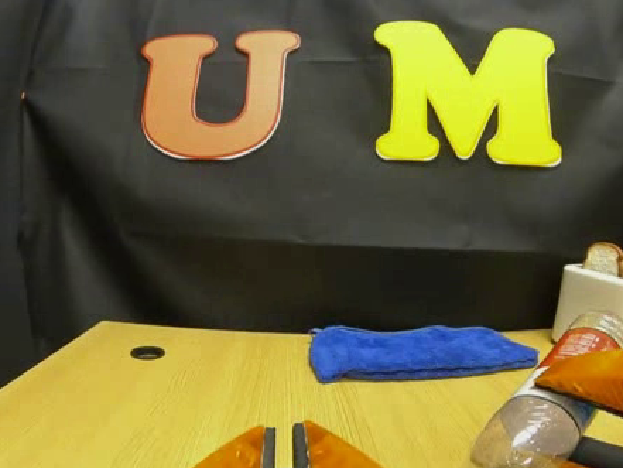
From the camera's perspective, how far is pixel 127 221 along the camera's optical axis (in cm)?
81.6

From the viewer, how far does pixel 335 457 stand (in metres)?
0.12

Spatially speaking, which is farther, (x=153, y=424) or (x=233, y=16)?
(x=233, y=16)

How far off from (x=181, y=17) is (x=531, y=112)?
29.27 inches

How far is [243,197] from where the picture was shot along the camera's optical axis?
805 mm

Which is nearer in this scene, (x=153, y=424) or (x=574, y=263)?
(x=153, y=424)

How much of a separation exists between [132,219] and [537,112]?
80.8 cm

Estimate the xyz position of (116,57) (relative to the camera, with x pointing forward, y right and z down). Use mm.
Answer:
(831, -409, -432)

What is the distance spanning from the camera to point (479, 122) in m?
0.77

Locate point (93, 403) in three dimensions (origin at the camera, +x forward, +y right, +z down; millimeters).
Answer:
(463, -260, 232)

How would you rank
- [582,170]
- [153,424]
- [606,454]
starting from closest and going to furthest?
[606,454] < [153,424] < [582,170]

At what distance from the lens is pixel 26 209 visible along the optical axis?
0.82 meters

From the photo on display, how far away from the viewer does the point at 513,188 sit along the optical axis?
76.3 cm

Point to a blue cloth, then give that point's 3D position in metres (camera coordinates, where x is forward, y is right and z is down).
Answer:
(411, 352), at (0.634, 0.150, 0.197)

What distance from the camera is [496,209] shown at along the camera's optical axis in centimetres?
76.6

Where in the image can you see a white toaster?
[613, 303]

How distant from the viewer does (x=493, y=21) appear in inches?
29.99

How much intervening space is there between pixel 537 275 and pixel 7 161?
1090 millimetres

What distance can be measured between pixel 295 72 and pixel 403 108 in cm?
21.7
